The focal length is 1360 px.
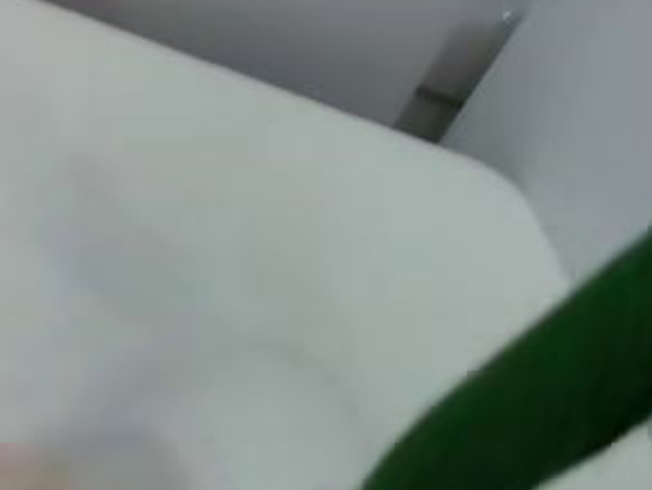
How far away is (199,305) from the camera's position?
493 mm

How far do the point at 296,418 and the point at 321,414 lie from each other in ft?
0.043

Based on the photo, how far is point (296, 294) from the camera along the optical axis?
0.534 m

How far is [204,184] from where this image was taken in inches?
22.12

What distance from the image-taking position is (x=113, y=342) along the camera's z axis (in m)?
0.449

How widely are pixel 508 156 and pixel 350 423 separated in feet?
0.992

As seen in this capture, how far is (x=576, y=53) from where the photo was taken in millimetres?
727

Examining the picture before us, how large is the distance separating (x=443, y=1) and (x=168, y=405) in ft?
1.224

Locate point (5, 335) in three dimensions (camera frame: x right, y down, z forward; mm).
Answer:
(-101, 28, 423)

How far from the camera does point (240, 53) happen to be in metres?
0.729

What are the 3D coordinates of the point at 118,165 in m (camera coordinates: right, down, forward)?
(-0.082, -0.031, 0.538)

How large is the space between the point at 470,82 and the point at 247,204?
0.272 meters

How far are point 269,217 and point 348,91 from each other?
222 mm

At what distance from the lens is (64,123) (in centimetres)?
54.1

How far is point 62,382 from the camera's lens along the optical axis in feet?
1.381

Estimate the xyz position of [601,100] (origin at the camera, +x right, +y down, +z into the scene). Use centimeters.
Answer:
(13.7, -7.2, 69.7)

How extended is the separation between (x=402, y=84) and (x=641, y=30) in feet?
0.479

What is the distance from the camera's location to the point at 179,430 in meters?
0.435
